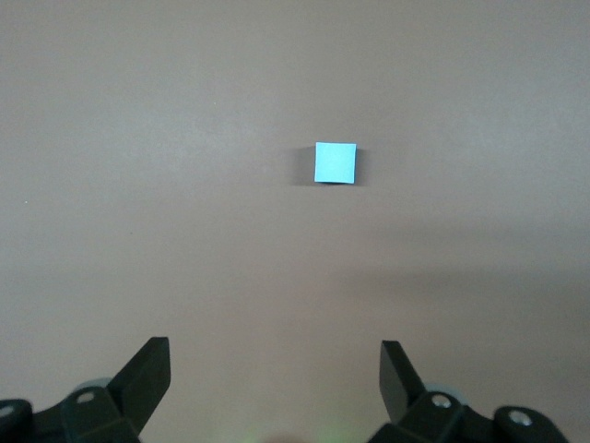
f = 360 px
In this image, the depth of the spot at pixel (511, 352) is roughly 629 mm.
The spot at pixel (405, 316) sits 630 mm from the camera.
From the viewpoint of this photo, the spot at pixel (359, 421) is 656 mm away.
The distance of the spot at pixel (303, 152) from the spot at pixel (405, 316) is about 336 mm.
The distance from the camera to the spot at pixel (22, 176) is 629 mm.
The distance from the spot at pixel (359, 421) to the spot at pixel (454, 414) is 641 mm.
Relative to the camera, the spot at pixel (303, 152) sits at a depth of 607 mm.
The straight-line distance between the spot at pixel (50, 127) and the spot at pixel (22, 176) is 102 mm.
